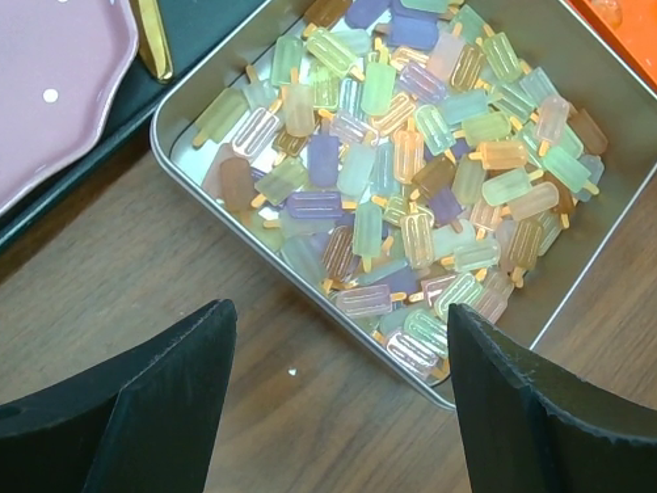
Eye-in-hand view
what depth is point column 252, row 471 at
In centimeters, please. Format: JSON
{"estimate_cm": 25.2}
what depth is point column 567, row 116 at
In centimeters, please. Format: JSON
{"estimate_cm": 27.5}
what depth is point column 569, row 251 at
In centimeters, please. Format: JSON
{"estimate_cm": 25.0}
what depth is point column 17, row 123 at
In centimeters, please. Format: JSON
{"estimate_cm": 23.6}
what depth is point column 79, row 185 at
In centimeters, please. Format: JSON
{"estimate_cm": 23.2}
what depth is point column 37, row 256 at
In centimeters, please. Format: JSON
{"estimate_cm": 24.6}
